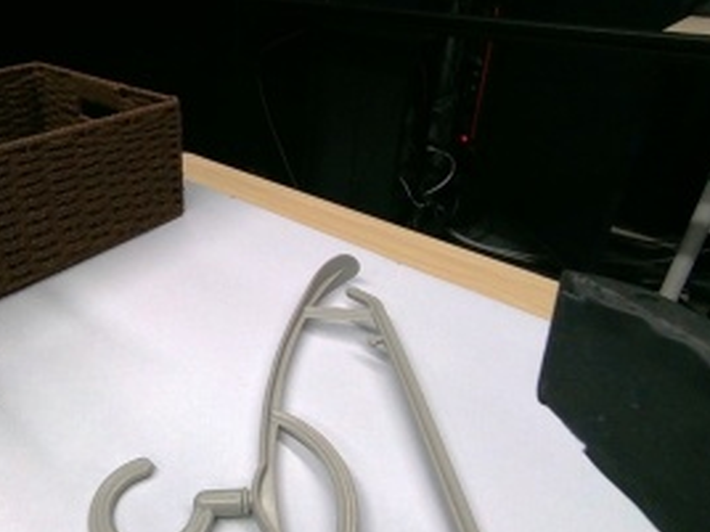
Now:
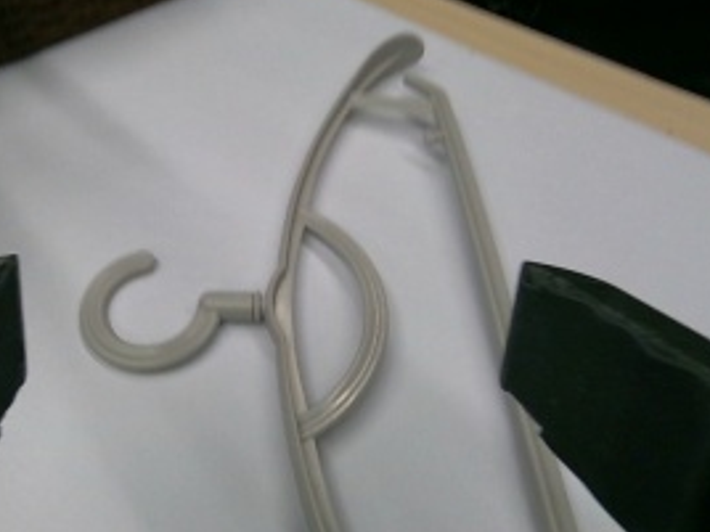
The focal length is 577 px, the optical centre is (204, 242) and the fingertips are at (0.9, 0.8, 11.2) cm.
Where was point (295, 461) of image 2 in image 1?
out of view
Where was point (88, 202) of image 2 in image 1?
[91, 415]
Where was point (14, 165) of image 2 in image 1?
[28, 381]
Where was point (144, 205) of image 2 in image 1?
[140, 414]
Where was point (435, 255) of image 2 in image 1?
[390, 443]
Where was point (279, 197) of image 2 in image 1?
[254, 399]
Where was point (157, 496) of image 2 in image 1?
out of view
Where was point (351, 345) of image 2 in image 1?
[328, 531]
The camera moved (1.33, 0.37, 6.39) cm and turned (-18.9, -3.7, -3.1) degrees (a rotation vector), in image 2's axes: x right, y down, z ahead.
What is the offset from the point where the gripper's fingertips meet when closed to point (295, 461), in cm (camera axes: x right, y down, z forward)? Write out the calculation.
In image 1: out of view, so can't triangulate
Depth by eye ≈ 21.8 cm
Right of the camera = (x - centre x) * depth / focal length = (295 - 204) * 21.8 / 577 = 3.4 cm
Down from the camera = (y - centre y) * depth / focal length = (461 - 242) * 21.8 / 577 = 8.3 cm
From the fingertips = (right, down, depth) - fingertips = (3.4, 8.3, 21.8) - (0.9, 0.8, 11.2) = (2.5, 7.5, 10.6) cm
Between the fingers? no
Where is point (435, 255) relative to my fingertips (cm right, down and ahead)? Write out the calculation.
In image 1: (390, 443)
Lens distortion: small
With the camera's turn undone = (390, 443) rotated by (18.9, 3.7, 3.1) degrees = (414, 257)
Shift in x = 414 - 435 = -21 px
Pixels from centre = 414 - 204 = 210 px
Depth = (focal length * move right - pixels from centre * move ahead) / shift = (577 * 1.33 - 210 * 6.39) / (-21) = (767.41 - 1341.9) / (-21) = -574.49 / (-21) = 27.4 cm
Right of the camera = (x - centre x) * depth / focal length = (435 - 204) * 27.4 / 577 = 11.0 cm
Down from the camera = (y - centre y) * depth / focal length = (255 - 242) * 27.4 / 577 = 0.6 cm
From the fingertips = (right, down, depth) - fingertips = (11.0, 0.6, 27.4) - (0.9, 0.8, 11.2) = (10.1, -0.2, 16.2) cm
Between the fingers? no
